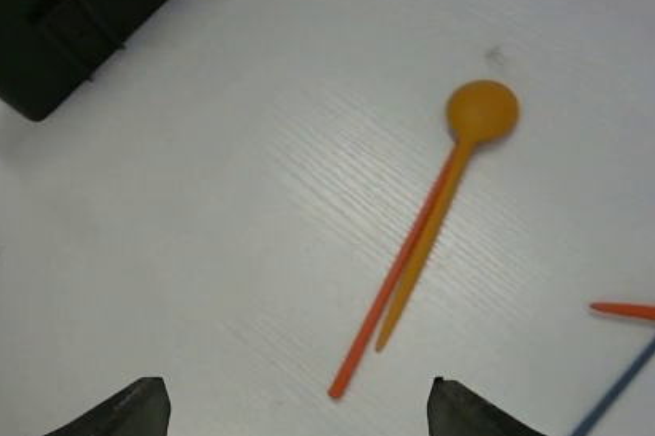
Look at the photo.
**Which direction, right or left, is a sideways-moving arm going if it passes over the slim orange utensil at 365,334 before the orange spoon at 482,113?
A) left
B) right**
B)

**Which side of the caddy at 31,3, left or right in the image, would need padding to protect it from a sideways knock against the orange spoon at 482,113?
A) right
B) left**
A)

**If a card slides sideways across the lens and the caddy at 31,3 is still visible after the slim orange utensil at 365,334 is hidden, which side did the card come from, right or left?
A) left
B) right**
B)

